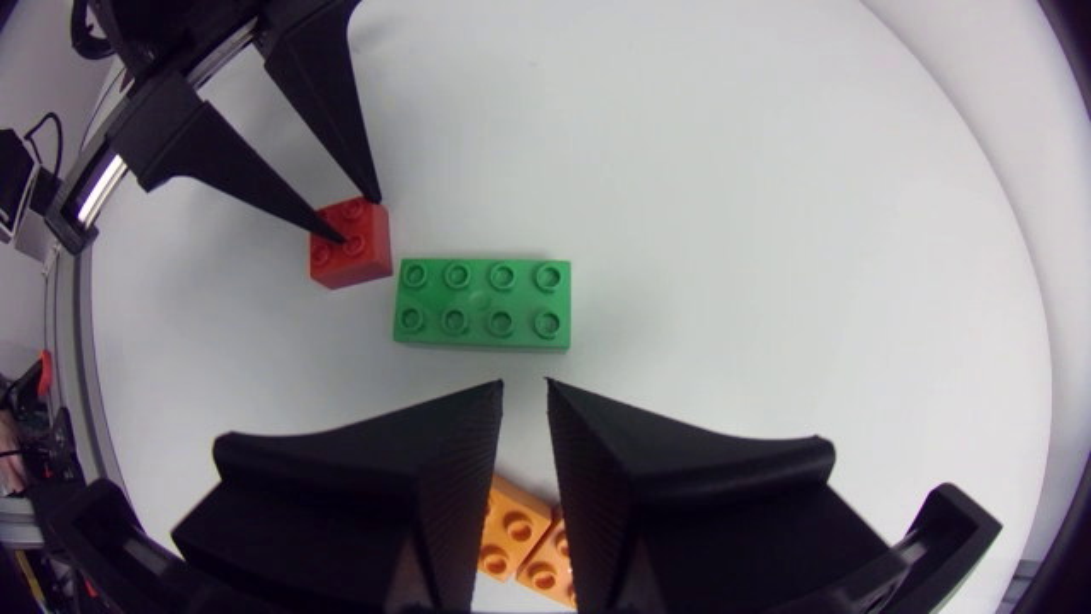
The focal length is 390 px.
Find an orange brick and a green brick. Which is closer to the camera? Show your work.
Orange brick: pixel (519, 529), depth ~ 11.5 cm
Green brick: pixel (483, 299), depth ~ 13.5 cm
Depths: 11.5 < 13.5
Closer: orange brick
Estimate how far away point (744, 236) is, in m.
0.160
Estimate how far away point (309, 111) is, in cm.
11.2
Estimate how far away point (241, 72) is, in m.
0.210
